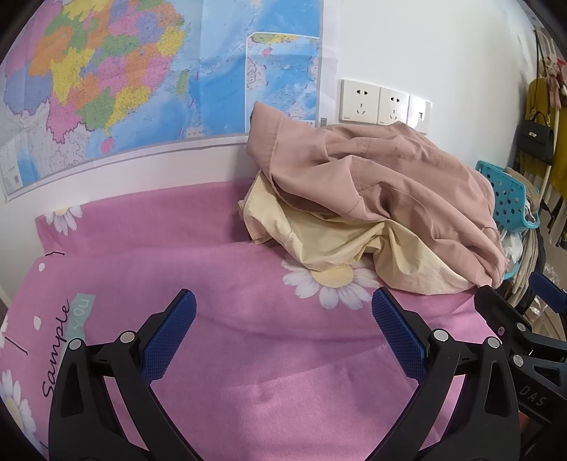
> The spot at pixel 259,330 is less than 0.1 m from camera, true? (yes/no)
No
> is the camera less than 0.3 m away from the spot at pixel 202,160
(yes/no)
No
> Any idea how far the spot at pixel 202,160 is from the spot at pixel 429,76?
About 0.560 m
